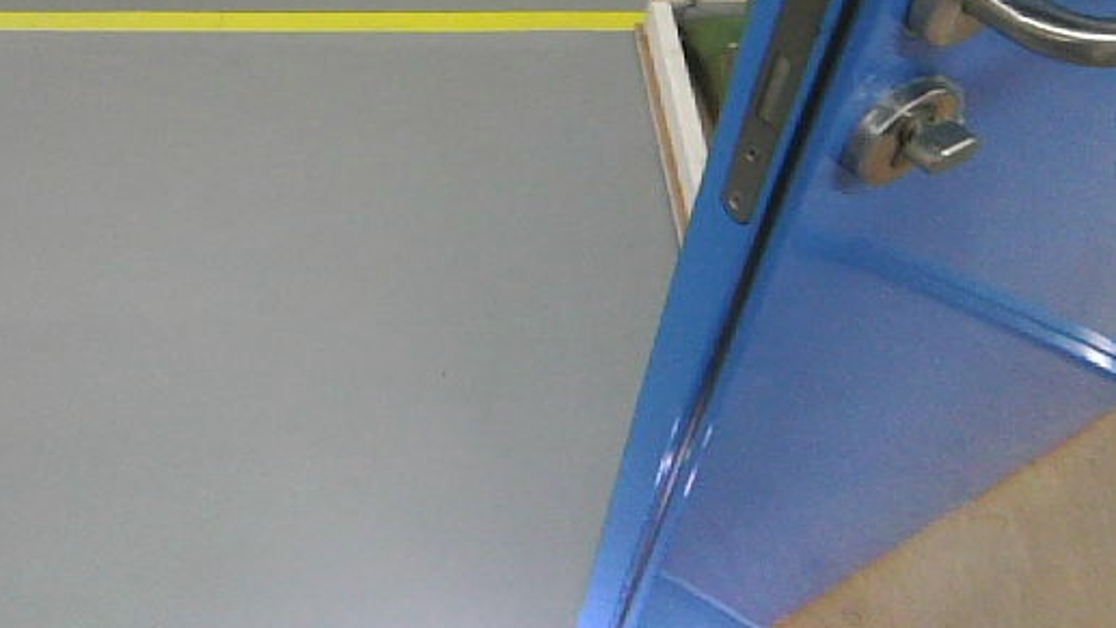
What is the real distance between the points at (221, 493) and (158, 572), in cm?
12.4
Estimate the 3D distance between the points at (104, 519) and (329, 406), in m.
0.325
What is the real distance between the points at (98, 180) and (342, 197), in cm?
40.6
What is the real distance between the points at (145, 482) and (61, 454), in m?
0.137
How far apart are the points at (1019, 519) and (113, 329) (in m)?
1.247
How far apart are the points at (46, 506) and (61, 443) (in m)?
0.097
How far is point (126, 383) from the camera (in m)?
1.501
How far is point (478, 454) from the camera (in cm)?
142.5
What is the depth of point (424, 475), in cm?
141.2
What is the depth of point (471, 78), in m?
1.909
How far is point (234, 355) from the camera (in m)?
1.526
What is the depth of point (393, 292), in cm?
159.0
